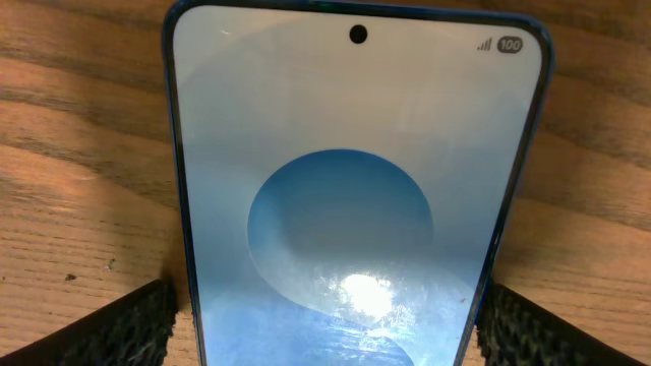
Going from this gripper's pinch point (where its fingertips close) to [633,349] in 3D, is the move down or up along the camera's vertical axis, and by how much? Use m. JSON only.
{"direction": "down", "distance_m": 0.018}

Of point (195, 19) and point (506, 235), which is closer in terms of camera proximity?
point (195, 19)

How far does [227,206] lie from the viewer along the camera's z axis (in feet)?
0.252

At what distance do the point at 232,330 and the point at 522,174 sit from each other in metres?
0.087

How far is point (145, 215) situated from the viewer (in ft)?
0.283

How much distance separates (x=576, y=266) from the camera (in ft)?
0.300

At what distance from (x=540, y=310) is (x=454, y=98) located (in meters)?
0.052

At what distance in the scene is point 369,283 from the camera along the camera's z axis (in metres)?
0.084

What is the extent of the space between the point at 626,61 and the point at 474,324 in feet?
0.239

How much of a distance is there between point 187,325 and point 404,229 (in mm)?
73

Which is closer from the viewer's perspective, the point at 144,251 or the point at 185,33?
the point at 185,33

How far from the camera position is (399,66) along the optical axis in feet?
0.212

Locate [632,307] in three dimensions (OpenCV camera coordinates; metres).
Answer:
(0.090, 0.037, 0.097)

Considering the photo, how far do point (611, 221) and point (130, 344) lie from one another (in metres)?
0.124

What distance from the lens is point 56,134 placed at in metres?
0.078

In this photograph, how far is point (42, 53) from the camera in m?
0.072

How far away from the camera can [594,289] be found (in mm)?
94

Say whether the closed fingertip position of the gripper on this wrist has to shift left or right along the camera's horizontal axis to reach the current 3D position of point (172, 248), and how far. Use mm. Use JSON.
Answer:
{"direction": "left", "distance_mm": 42}

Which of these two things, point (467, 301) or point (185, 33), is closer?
point (185, 33)

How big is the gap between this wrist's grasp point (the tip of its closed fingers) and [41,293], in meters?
0.084

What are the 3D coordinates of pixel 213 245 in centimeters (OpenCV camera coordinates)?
(-2.8, 1.5, 8.1)

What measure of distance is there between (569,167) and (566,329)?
0.038 meters

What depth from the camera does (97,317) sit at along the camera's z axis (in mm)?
68

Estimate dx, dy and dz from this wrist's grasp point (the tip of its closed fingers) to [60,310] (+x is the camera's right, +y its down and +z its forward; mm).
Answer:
(-80, 5, 4)

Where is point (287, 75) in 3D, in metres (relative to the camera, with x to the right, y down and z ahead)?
(-0.008, -0.021, 0.066)
